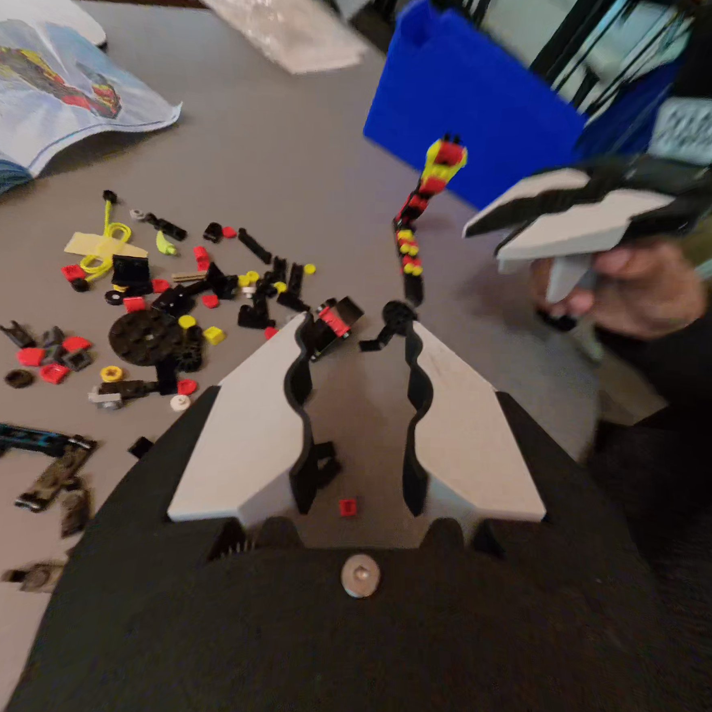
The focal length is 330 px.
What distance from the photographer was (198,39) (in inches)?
12.87

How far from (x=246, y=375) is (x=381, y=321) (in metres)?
0.16

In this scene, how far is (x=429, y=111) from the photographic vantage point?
333mm

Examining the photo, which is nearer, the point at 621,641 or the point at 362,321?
the point at 621,641

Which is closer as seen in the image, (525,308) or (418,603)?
(418,603)

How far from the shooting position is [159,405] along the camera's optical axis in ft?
0.53

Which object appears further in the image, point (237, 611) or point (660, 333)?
point (660, 333)

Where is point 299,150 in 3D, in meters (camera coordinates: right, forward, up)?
(-0.052, 0.309, 0.195)

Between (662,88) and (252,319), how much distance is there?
1891 millimetres

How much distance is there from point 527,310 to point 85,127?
1.261 feet

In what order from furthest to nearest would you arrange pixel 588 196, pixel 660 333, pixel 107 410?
pixel 660 333 > pixel 588 196 > pixel 107 410

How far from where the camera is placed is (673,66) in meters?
1.20

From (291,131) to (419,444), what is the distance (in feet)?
1.14

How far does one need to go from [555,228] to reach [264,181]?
220 millimetres

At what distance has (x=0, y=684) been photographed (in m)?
0.11

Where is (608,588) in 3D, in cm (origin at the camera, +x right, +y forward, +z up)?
(4.1, 5.1, -3.7)

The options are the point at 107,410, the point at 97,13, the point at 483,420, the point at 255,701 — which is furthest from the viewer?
the point at 97,13

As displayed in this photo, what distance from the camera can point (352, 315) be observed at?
0.680 feet

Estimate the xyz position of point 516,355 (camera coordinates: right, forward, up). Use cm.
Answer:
(14.9, 29.4, 0.1)

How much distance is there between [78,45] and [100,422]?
28.4 centimetres

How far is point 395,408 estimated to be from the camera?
215 mm

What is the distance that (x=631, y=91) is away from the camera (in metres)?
1.34

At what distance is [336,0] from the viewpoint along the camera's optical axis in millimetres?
2371
